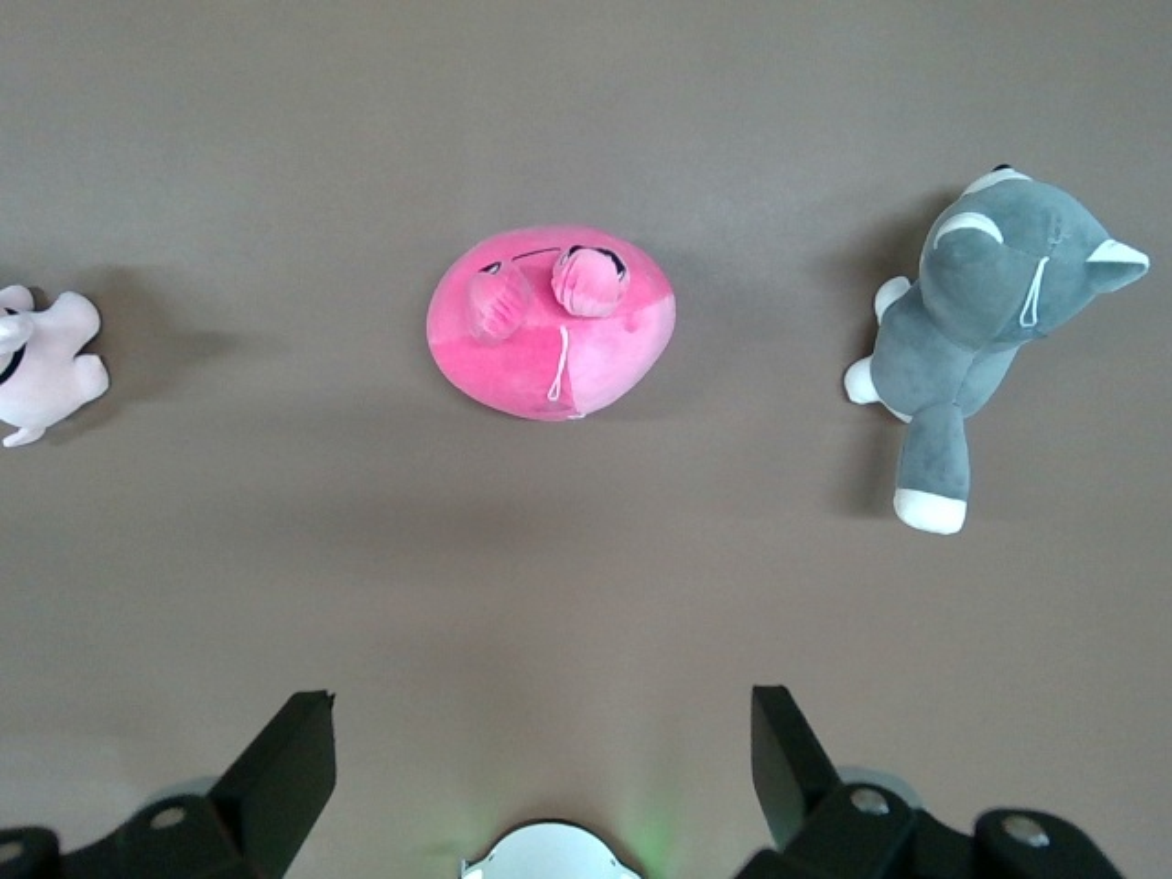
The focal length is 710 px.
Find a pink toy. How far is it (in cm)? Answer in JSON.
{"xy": [552, 319], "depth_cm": 47.4}
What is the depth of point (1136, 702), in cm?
68.6
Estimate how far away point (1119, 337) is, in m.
0.615
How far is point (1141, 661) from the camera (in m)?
0.677
